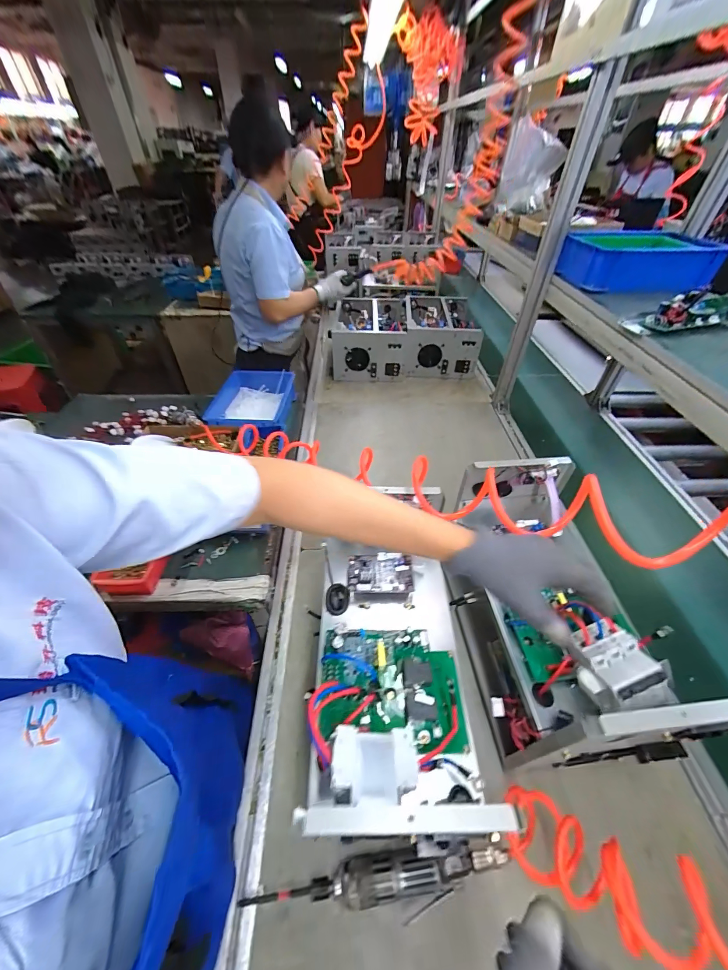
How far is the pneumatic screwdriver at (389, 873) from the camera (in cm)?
42.0
